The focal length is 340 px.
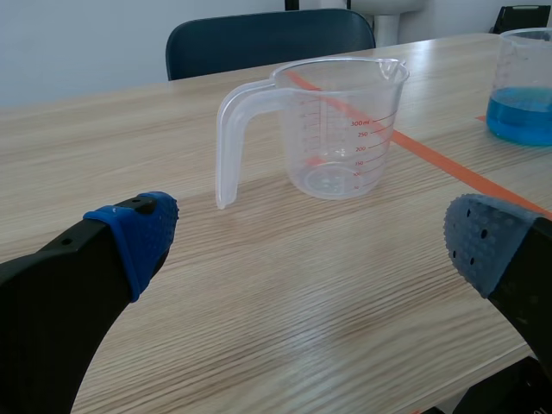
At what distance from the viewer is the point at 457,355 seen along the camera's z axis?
155 mm

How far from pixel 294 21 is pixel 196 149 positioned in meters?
0.51

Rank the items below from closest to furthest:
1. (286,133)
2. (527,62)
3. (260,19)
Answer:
(286,133) → (527,62) → (260,19)

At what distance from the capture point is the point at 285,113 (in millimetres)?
220

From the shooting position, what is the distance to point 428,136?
1.138 feet

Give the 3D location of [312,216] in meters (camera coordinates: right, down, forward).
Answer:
(0.025, 0.003, 0.249)

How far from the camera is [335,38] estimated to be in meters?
0.72

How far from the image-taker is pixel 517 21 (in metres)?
2.13

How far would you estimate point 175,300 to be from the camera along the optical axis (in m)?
0.19

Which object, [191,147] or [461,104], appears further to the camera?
[461,104]

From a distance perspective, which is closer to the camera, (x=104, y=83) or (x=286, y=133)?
(x=286, y=133)

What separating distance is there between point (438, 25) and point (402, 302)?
8.839 ft

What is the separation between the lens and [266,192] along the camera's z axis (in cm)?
27.9

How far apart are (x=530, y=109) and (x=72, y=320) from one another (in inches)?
14.31

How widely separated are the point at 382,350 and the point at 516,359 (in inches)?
2.35

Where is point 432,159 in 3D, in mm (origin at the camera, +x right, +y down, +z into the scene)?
(140, -49, 308)

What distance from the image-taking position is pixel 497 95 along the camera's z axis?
0.31 metres

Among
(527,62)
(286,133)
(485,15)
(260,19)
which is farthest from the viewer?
(485,15)

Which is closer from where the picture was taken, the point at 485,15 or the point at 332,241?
the point at 332,241

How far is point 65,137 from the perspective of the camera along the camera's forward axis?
40.5cm

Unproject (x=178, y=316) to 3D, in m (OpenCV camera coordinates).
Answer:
(-0.054, 0.056, 0.183)

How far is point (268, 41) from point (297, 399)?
2.323ft

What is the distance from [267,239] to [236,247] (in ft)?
0.07
